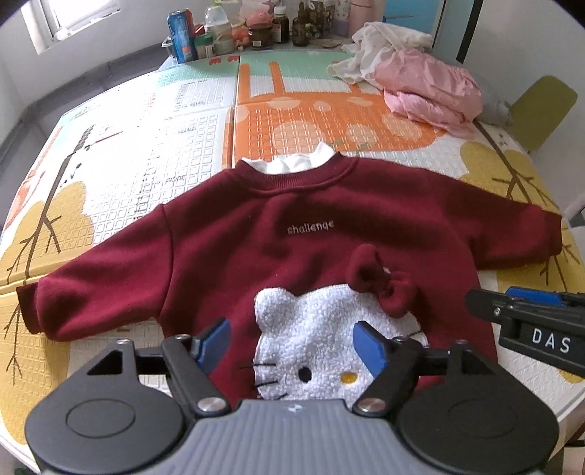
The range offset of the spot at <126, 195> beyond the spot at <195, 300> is 7.3 cm.
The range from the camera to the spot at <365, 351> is 11.7 cm.
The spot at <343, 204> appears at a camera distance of 27.7 cm.
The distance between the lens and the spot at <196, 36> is 48.6 cm.
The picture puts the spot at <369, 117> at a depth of 38.7 cm.
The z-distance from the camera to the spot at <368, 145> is 35.4 cm.
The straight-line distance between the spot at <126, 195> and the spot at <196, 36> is 49.8 cm.
